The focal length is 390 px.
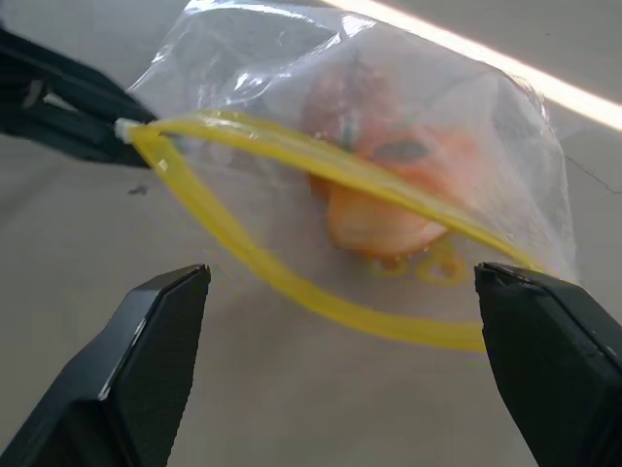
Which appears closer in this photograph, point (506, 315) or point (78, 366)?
point (78, 366)

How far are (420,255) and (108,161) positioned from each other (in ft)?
0.47

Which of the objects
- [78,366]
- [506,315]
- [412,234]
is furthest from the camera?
[412,234]

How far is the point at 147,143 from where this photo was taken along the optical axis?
0.426 ft

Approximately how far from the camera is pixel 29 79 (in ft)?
0.45

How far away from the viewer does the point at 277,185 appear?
0.659ft

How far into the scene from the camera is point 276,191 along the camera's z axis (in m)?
0.20

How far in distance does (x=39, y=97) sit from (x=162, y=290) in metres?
0.11

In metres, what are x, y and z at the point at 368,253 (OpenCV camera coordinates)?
(0.028, 0.008, 0.169)

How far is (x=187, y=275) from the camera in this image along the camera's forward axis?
88mm

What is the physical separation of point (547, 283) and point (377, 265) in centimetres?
10.4

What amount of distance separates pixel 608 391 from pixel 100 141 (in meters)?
0.17

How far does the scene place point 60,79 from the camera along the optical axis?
0.14 metres

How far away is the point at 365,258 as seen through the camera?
18.0 cm

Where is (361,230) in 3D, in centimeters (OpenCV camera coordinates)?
(2.2, -0.2, 15.2)

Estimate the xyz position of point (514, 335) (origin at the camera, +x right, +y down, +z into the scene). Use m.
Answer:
(0.044, 0.021, 0.079)

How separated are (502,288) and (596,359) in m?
0.03

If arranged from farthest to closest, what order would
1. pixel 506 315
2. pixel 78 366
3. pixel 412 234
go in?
1. pixel 412 234
2. pixel 506 315
3. pixel 78 366

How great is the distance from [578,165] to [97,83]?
251mm

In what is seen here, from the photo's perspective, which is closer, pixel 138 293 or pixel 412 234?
pixel 138 293

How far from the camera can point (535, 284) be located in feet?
0.25

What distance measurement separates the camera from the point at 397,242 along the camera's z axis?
0.15 m
